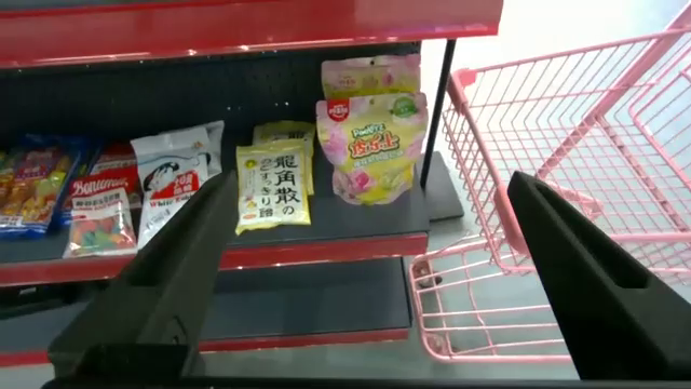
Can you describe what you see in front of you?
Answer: Your two black gripper fingers are in front of a dark store shelf with red edges holding several bags of sweets, with a pink wire shopping cart to the right.
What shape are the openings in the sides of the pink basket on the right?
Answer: Roughly rectangular
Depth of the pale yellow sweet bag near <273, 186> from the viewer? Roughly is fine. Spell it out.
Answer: sixty-four centimetres
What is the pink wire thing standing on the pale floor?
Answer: A shopping cart
